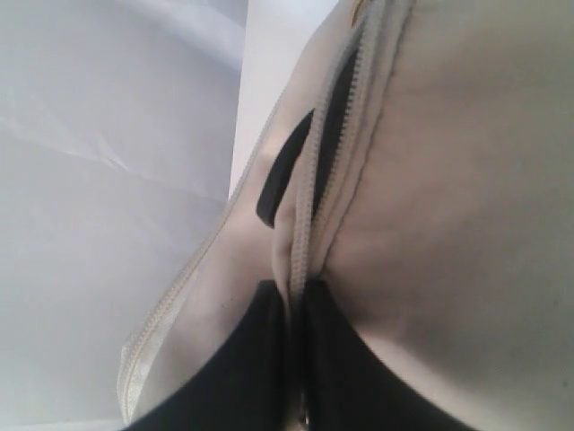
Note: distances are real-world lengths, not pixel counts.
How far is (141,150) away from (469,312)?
408mm

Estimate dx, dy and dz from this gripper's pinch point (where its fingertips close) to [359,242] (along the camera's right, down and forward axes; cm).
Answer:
(1.9, -1.9, 0.4)

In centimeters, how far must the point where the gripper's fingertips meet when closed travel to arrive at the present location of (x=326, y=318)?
2.7

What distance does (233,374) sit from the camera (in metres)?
0.074

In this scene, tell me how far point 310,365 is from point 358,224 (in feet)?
0.175

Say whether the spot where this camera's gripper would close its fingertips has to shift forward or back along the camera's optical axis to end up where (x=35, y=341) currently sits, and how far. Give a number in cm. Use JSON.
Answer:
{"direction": "forward", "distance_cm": 24.2}

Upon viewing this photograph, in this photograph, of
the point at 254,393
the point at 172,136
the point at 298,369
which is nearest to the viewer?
the point at 254,393

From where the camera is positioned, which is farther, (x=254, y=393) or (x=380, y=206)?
(x=380, y=206)

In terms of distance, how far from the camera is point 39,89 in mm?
406

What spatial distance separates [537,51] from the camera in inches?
4.55

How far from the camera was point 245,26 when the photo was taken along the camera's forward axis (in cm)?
54.3

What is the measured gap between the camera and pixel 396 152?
0.123 m

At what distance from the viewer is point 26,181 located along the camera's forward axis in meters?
0.384

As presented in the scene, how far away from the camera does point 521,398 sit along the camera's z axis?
11.1cm

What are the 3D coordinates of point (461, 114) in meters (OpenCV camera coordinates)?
(0.047, -0.022, 0.120)

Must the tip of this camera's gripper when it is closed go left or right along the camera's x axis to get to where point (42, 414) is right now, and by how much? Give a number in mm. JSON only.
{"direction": "left", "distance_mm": 194}

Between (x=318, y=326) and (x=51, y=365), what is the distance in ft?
1.173

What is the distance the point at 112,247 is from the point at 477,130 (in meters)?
0.378

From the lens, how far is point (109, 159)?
1.436 feet

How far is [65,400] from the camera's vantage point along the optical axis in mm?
367

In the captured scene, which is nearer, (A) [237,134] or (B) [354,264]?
(B) [354,264]

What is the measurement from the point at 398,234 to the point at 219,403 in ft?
0.238

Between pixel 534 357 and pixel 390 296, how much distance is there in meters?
0.036

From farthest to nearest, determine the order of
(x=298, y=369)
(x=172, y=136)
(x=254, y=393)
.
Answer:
(x=172, y=136) → (x=298, y=369) → (x=254, y=393)

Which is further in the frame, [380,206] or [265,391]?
[380,206]

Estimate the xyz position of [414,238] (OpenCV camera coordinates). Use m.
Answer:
(0.035, 0.012, 0.121)

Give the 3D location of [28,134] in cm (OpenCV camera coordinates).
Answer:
(-22.6, -5.4, 39.3)
